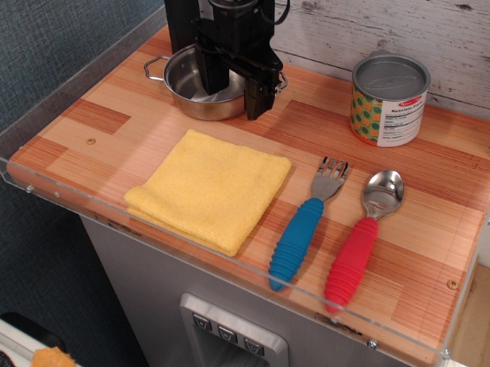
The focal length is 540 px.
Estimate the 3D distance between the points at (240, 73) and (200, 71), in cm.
4.6
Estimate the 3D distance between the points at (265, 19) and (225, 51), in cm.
4.3
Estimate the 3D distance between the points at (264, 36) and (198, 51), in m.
0.06
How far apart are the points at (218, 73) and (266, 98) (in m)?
0.06
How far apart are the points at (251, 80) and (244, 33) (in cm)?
3.9
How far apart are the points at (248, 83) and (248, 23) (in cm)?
4.9
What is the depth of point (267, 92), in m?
0.46
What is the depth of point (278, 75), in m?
0.46
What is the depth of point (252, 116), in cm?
47.3
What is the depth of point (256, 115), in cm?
47.2
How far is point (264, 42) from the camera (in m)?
0.45
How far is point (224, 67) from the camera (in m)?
0.50
